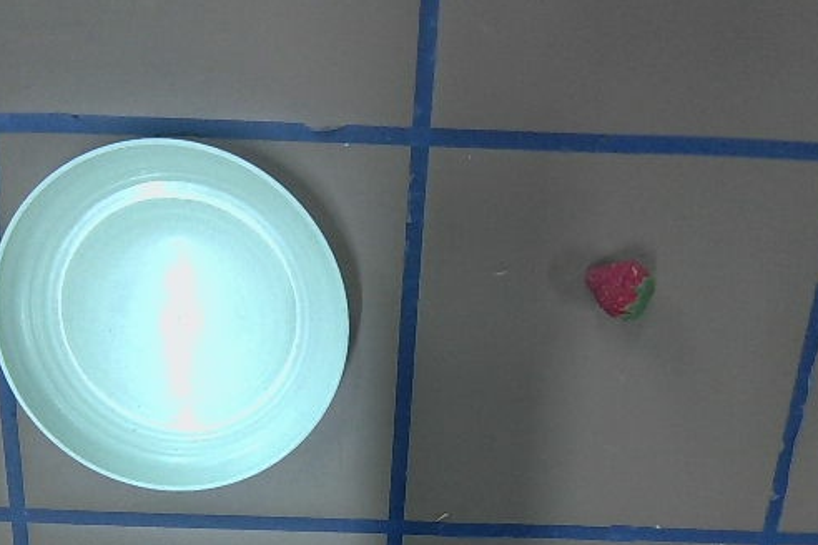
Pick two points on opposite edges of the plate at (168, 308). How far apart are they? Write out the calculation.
Real size ≈ 19.7 cm
Opposite edges: (169, 140), (169, 489)
Apparent size = 489 − 140 = 349 px
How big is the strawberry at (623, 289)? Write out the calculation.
Real size ≈ 3.2 cm
Opposite edges: (591, 289), (652, 289)
Apparent size = 652 − 591 = 61 px
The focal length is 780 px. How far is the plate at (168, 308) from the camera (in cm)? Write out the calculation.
Depth = focal length × real size ÷ apparent size = 780 × 19.7 ÷ 349 = 44.0 cm
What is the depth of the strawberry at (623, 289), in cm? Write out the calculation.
Depth = focal length × real size ÷ apparent size = 780 × 3.2 ÷ 61 = 40.9 cm
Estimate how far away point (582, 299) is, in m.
0.451
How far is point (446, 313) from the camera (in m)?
0.453
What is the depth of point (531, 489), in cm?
48.5
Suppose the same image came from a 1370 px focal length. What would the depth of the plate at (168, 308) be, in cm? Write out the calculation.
Depth = focal length × real size ÷ apparent size = 1370 × 19.7 ÷ 349 = 77.3 cm
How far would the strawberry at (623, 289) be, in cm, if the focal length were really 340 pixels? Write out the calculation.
Depth = focal length × real size ÷ apparent size = 340 × 3.2 ÷ 61 = 17.8 cm
